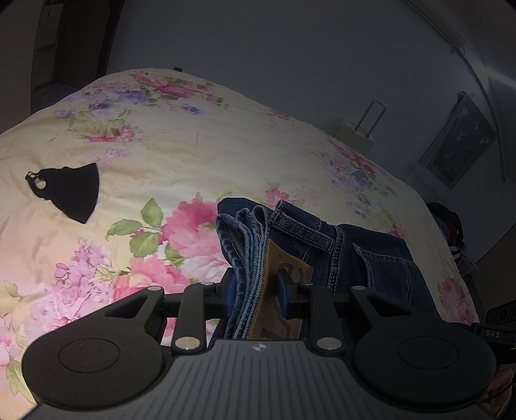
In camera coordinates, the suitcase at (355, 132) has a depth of 73.4 inches.
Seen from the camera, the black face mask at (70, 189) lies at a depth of 12.1 inches.
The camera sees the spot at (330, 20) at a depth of 55.7 inches.
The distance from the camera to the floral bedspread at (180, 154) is 19.3 inches.
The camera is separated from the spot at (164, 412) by 1.4 inches.
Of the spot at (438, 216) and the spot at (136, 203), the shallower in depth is the spot at (136, 203).
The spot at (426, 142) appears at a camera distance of 80.4 inches.
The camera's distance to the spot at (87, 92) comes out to 19.3 inches.
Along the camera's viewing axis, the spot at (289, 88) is 72.4 inches out.
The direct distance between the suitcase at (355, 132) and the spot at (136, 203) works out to 76.8 inches.
